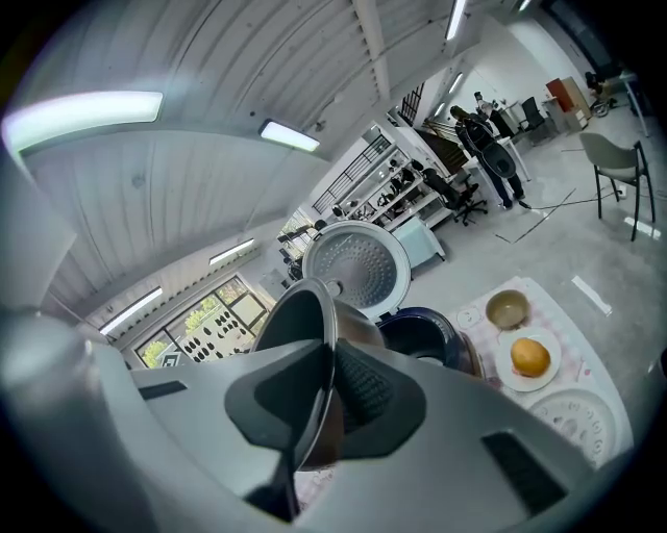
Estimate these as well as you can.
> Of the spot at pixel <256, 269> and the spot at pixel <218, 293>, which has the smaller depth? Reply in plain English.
Comparing the spot at pixel <256, 269> with the spot at pixel <218, 293>, the nearer to the camera is the spot at pixel <218, 293>.
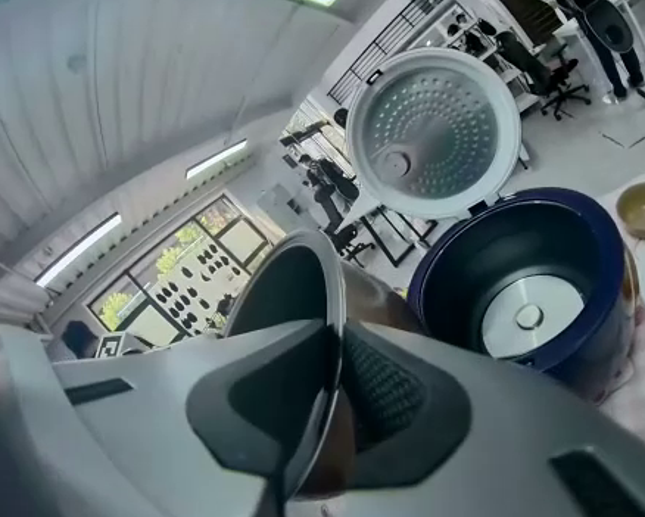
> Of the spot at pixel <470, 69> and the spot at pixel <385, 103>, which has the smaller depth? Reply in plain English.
Comparing the spot at pixel <470, 69> with the spot at pixel <385, 103>, the nearer to the camera is the spot at pixel <470, 69>.
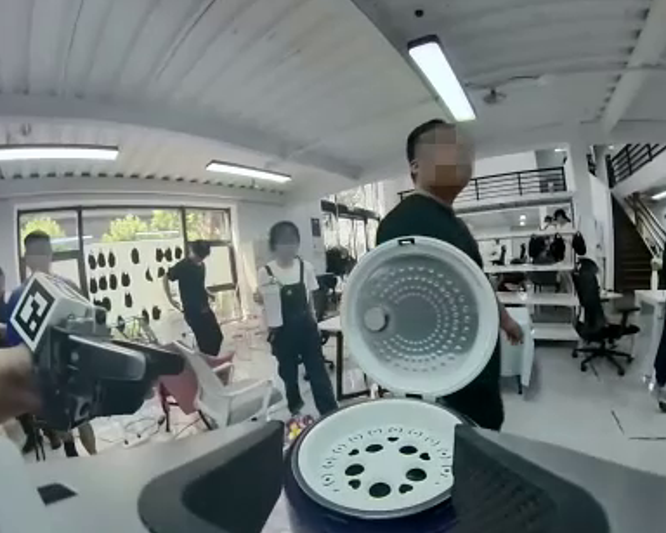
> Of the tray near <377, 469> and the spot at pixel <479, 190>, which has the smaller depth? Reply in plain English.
Comparing the tray near <377, 469> with the spot at pixel <479, 190>, the nearer to the camera is the tray near <377, 469>.
